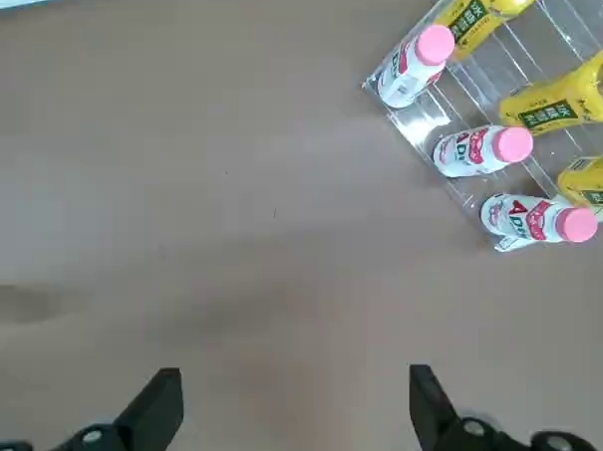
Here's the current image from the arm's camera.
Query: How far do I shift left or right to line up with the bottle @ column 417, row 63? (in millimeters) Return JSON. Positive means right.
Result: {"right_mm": 115}
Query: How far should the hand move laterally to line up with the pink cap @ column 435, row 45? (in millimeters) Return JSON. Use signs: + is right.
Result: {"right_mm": 129}
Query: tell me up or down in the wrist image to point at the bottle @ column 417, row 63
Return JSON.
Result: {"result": "up"}
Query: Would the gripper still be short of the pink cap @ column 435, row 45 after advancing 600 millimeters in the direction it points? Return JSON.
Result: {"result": false}
